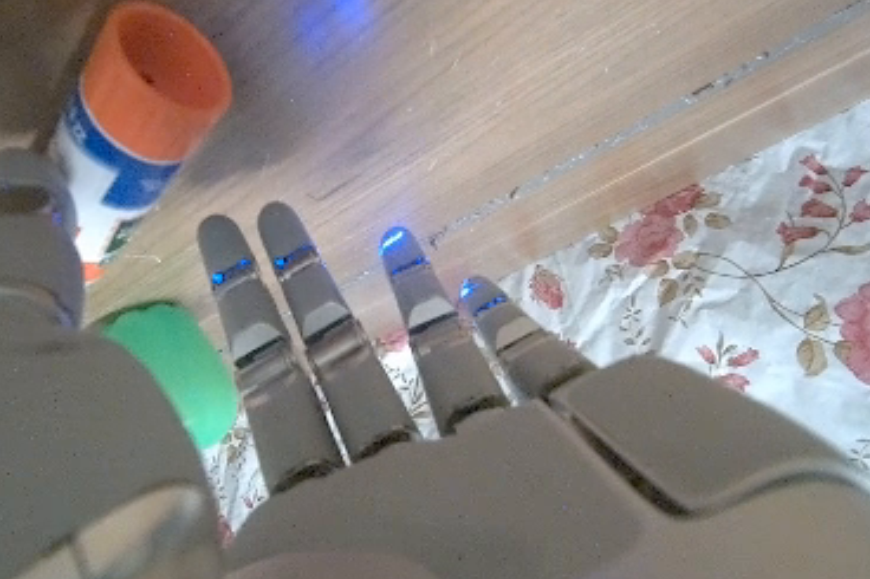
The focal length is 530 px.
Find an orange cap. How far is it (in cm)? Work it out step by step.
Pixel: (180, 74)
Endpoints: (124, 147), (186, 22)
Apparent span = √((186 − 124)² + (147 − 22)²) = 140 px
Real span ≈ 2.9 cm
Distance from the camera = focal length × real span ÷ apparent span = 530 × 2.9 ÷ 140 = 11.0 cm
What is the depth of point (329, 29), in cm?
14.3
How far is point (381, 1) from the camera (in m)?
0.141
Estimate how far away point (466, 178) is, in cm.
28.0
